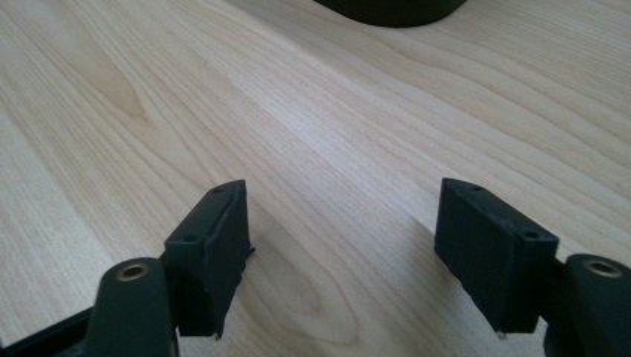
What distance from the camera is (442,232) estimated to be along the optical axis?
90 millimetres

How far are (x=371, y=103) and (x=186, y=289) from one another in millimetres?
105

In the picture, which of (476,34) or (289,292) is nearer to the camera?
(289,292)

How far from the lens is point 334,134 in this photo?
0.130 meters

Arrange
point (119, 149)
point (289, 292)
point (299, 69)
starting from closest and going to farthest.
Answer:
point (289, 292) → point (119, 149) → point (299, 69)

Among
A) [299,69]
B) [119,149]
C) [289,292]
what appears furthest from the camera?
[299,69]

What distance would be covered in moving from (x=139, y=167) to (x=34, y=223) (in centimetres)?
3.8

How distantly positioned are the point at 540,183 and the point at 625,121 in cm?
5.4

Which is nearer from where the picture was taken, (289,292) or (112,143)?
(289,292)

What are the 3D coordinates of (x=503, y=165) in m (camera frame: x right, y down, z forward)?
(0.071, -0.005, 0.122)

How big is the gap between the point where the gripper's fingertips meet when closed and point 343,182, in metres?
0.008

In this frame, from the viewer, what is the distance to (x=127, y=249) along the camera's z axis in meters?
0.106

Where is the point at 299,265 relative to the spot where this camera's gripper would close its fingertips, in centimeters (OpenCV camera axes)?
(-1.4, 2.1, -0.9)

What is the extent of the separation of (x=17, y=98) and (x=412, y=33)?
0.186 metres

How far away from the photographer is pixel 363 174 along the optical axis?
12.0 centimetres

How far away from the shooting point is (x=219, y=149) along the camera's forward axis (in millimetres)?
127

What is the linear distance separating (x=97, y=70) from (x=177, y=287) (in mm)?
136

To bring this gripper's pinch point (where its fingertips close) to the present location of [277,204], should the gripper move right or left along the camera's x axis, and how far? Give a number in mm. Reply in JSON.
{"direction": "left", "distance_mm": 22}

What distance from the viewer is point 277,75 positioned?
0.485ft

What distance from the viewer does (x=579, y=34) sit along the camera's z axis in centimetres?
16.2

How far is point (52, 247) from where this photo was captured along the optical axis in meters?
0.107

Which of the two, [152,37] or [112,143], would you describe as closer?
[112,143]

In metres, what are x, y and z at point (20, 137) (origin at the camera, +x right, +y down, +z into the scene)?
(-0.120, -0.016, 0.130)

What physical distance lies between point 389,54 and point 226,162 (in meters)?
0.093

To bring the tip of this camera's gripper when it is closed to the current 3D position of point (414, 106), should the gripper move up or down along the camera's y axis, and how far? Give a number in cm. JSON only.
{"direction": "up", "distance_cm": 3.7}

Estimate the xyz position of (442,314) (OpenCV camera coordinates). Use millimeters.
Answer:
(38, 41, 96)

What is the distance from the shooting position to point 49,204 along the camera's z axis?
115 millimetres
